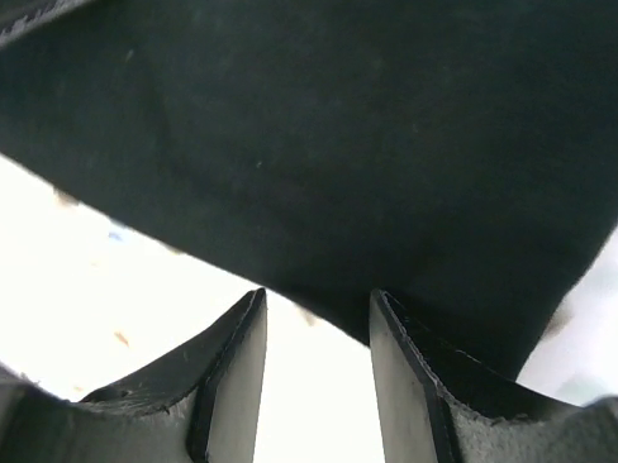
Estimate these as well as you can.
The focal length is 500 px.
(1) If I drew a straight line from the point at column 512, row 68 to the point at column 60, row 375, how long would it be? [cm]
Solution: 28.1
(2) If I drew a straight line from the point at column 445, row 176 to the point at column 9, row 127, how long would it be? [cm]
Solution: 18.5
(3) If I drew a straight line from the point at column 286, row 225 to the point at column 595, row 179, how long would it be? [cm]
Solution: 9.1
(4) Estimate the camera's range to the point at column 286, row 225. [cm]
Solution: 16.6
